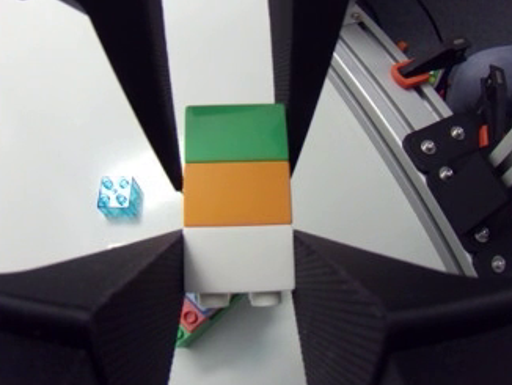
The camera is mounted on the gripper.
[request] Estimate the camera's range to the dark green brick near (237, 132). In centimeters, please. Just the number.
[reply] 10.8
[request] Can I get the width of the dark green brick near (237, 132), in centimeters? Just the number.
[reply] 1.7
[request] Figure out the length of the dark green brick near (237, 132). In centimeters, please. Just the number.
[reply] 3.0
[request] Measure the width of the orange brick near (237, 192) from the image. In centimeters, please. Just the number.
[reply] 1.8
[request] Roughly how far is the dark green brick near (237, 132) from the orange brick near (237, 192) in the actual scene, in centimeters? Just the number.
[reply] 1.8
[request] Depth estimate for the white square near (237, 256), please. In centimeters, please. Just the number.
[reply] 9.6
